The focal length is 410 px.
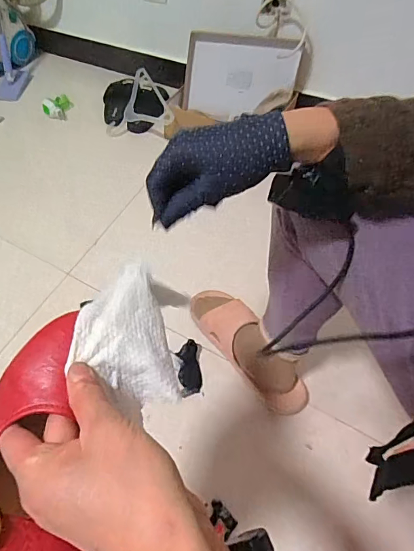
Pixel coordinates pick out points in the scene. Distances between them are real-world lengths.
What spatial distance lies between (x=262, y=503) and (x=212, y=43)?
1118mm

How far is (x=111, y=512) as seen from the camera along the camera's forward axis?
0.206m

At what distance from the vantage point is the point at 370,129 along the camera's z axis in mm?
339

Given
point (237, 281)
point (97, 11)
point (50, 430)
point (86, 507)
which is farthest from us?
point (97, 11)

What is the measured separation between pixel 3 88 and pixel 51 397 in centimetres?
145.3

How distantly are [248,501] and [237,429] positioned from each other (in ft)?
0.349

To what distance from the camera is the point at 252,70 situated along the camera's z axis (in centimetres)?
118.2

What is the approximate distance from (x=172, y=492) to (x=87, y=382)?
0.082 meters

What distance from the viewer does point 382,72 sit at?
4.033 feet

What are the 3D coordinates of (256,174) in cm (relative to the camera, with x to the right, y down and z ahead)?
(3.8, -8.6, 33.7)

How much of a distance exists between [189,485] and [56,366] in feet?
1.753

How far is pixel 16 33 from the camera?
1381mm

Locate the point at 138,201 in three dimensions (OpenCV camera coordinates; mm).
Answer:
(-191, -204, 1058)

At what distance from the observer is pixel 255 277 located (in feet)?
3.165

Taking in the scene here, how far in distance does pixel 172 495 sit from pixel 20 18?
1.715 metres

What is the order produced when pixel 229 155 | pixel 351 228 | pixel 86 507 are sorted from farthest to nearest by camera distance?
pixel 351 228
pixel 229 155
pixel 86 507

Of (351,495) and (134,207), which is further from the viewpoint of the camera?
(134,207)

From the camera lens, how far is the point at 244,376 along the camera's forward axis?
82.8 cm

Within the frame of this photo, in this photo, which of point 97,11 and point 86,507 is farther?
point 97,11

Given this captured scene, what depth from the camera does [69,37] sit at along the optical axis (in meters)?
1.430

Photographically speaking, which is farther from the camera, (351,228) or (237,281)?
(237,281)

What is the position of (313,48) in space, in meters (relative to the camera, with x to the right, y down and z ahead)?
(0.296, -0.656, 1.144)

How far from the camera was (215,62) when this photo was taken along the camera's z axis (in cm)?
117.1
